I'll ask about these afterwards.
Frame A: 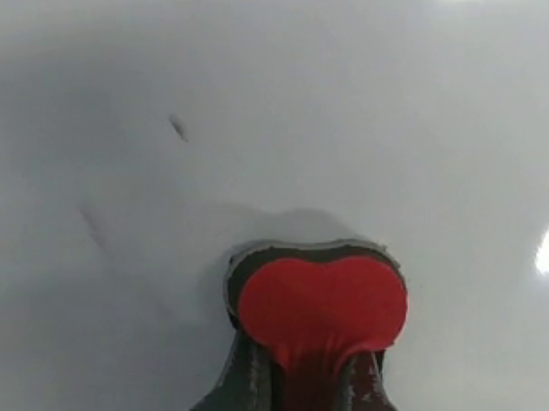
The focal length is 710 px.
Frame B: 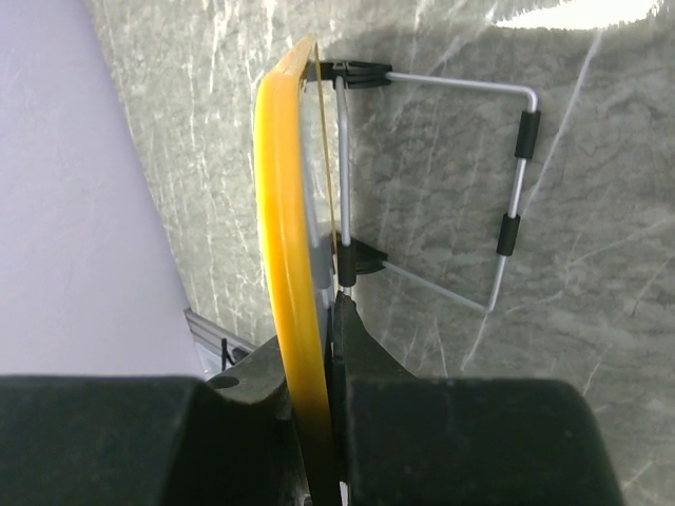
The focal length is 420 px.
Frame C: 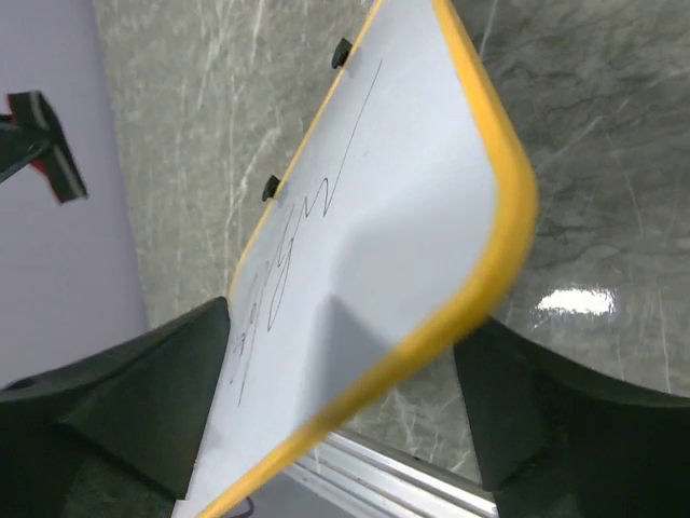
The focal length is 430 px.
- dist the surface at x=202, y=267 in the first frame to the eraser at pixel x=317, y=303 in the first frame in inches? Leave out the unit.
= 1.5
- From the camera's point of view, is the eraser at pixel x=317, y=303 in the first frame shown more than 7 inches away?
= No.
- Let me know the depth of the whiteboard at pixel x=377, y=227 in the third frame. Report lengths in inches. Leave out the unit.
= 5.5
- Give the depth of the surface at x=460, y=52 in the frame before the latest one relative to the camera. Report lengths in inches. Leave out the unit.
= 9.8
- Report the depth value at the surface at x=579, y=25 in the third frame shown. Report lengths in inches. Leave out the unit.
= 9.3
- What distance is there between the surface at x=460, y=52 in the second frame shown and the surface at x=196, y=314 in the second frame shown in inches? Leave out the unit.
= 27.6
